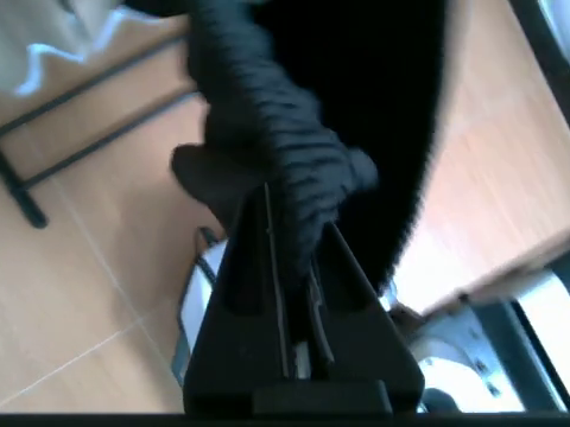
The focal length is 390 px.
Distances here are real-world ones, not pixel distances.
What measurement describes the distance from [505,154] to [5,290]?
167.5 cm

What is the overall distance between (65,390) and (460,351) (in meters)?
1.099

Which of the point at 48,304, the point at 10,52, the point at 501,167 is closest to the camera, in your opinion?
the point at 10,52

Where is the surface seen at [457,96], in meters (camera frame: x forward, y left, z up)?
(1.405, -0.598, 0.409)

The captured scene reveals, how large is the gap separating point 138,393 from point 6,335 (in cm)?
40.4

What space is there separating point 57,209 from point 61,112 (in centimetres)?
28.3

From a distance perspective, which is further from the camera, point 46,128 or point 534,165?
point 534,165

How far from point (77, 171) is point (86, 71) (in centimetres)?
29.6

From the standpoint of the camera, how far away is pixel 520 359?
368 millimetres

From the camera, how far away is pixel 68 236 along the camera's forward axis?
106.5 centimetres

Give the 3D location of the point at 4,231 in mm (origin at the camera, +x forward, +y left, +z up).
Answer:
(1021, 792, -52)

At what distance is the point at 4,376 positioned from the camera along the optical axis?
1004 mm

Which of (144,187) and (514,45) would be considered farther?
(514,45)

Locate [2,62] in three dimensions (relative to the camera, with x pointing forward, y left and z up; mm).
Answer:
(898, 701, 378)

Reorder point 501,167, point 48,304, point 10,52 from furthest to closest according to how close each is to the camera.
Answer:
point 501,167
point 48,304
point 10,52

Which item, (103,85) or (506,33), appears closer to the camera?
(103,85)

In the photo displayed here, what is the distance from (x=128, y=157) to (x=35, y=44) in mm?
395

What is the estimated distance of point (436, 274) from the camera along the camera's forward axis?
135.4cm

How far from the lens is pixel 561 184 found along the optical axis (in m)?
1.496

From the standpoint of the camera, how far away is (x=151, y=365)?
3.642ft

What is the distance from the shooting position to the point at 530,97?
147.9 cm

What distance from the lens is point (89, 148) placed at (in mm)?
1083

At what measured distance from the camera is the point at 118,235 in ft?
3.614
